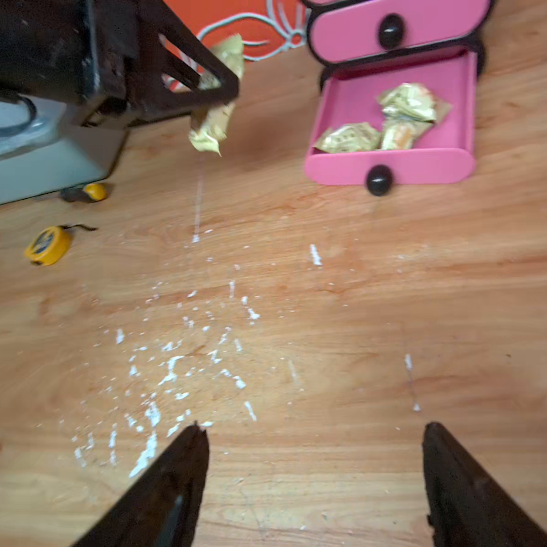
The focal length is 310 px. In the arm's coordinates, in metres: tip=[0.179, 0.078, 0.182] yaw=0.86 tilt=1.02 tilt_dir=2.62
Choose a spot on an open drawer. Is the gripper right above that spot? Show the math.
Open drawer: at (388, 162)
Going straight down, the gripper lands at: (379, 453)
Offset right in the image ≈ 0.038 m
Offset up in the image ≈ 0.247 m
Image right, in the arm's axes = (cos(yaw), sin(yaw)) = (cos(0.86), sin(0.86)) = (0.652, 0.758)
Image up, in the arm's axes = (-sin(yaw), cos(yaw)) = (-0.758, 0.652)
Move = offset right × image right + offset up × image up = 0.038 × (0.652, 0.758) + 0.247 × (-0.758, 0.652) = (-0.162, 0.190) m
New position = tip + move = (0.179, 0.078) + (-0.162, 0.190) = (0.017, 0.268) m
Distance to move = √((-0.162)² + 0.190²) = 0.250 m
Lined up (within 0.02 m)? 0.250 ≥ 0.02, so no
